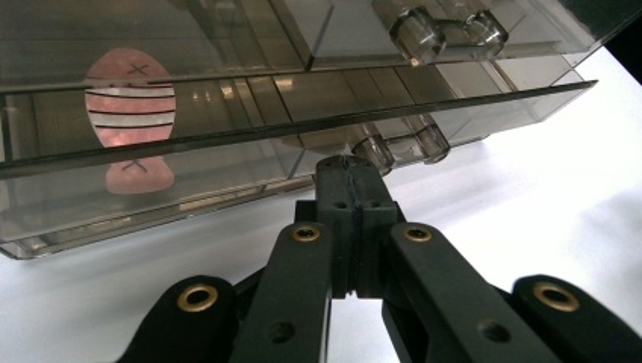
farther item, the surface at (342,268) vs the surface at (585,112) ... the surface at (585,112)
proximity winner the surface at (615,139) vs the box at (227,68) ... the box at (227,68)
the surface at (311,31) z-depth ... 2.7 inches
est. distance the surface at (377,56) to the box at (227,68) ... 1.6 inches
